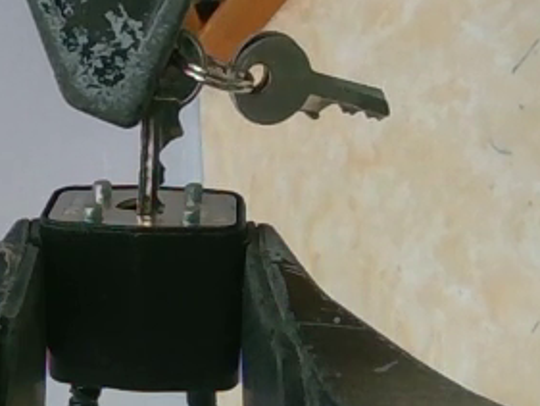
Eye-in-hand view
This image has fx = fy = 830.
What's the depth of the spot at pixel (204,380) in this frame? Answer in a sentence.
Its depth is about 13.4 cm.
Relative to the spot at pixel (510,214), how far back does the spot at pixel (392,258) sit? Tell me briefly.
Looks like 7.5 cm.
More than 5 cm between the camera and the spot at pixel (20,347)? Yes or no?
Yes.
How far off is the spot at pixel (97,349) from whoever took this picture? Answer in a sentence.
The spot at pixel (97,349) sits about 13.0 cm away.
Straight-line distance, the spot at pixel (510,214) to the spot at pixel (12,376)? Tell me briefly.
Close to 44.2 cm.
